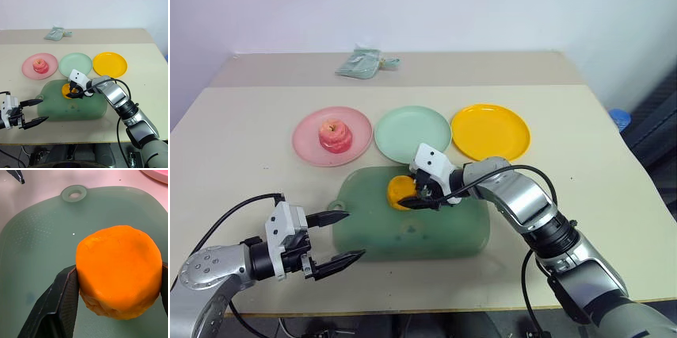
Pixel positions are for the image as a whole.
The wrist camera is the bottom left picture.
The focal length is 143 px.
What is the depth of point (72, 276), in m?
0.08
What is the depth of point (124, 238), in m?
0.09
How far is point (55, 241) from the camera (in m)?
0.17
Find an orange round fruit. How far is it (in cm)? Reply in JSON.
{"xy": [119, 268], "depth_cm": 8.0}
